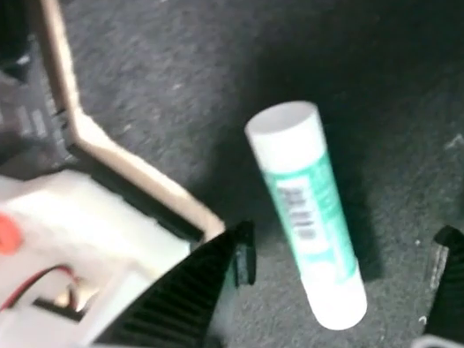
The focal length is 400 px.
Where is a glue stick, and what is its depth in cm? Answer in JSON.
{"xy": [308, 208], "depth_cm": 11.8}
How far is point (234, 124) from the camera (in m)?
0.125
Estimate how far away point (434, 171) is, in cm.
12.3
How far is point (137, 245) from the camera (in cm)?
14.2
